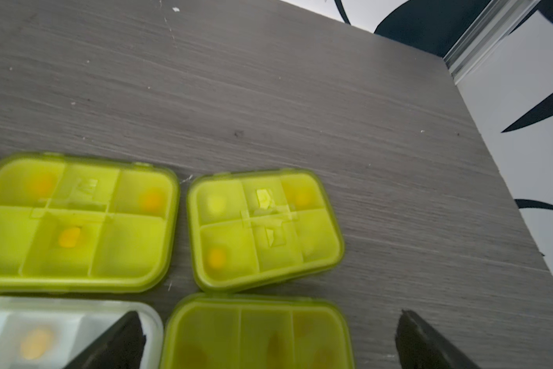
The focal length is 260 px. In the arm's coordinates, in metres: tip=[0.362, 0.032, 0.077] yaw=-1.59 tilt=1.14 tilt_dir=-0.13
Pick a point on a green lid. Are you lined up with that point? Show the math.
Green lid: pixel (251, 351)
Where the gripper would land, going straight down: (260, 340)
Gap right in the image: about -0.004 m
Gap up in the image: about -0.004 m
Image right, in the arm's axes = (cos(yaw), sin(yaw)) = (cos(-1.59), sin(-1.59)) = (-0.019, -1.000)
Image up, in the arm's axes = (-sin(yaw), cos(yaw)) = (1.000, -0.019)
Move = gap right * image right + gap up * image up = -0.004 * (-0.019, -1.000) + (-0.004) * (1.000, -0.019) = (-0.004, 0.004) m
Target = tip + move = (0.362, 0.032) + (-0.004, 0.004) = (0.358, 0.036) m
Distance to move = sqrt((-0.004)^2 + 0.004^2) = 0.006 m
Lined up (within 0.02 m)? 0.006 < 0.02, so yes
